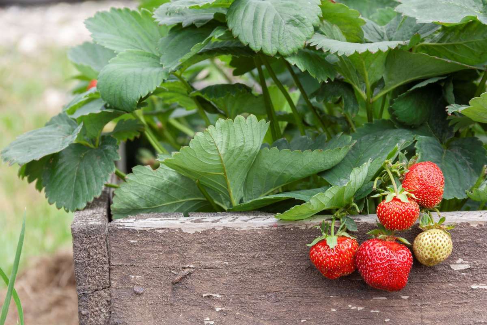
### Does the large strawberry leaf seen at column 221, row 155 surpass 1 in in width?
Yep

### Does the ripe red strawberry seen at column 384, row 263 surpass 0.78 in in width?
Yep

### Estimate the actual length of the strawberry cluster seen at column 384, row 243. In inches, please. Digits only.
4

### Please estimate the real-world length of the light green leaf seen at column 288, row 167, taking its longest visible dimension. In inches, please. Digits only.
3

